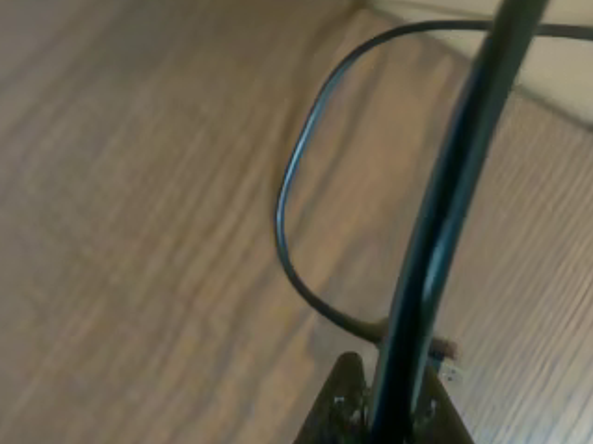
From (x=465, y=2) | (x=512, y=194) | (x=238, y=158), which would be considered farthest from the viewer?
(x=238, y=158)

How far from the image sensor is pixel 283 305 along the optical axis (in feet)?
1.04

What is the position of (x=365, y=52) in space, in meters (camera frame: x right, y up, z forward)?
(0.038, 0.093, 0.325)

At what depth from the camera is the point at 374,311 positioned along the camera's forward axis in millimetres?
309

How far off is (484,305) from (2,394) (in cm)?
25.6

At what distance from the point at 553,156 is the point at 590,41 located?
0.282 ft

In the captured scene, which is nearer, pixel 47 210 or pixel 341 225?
pixel 341 225

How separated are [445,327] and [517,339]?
1.44 inches

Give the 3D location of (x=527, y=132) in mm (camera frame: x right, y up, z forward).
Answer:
(122, 47, 304)

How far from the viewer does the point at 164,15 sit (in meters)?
0.35

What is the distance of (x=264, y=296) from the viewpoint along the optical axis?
32.1cm

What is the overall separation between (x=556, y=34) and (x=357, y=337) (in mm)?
173

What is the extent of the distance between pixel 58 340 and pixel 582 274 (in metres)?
0.28

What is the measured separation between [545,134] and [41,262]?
0.28 metres

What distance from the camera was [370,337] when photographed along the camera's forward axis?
12.09 inches

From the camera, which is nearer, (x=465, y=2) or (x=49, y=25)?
(x=465, y=2)

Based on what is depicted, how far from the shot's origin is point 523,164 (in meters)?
0.30

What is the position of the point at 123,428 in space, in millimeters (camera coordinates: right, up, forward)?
(-87, -106, 327)

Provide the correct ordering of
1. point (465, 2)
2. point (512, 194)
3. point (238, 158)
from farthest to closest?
point (238, 158) → point (512, 194) → point (465, 2)

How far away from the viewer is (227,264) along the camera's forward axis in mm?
326

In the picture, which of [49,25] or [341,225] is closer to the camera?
[341,225]

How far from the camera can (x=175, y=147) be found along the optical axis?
1.110ft

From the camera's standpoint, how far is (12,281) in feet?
1.14
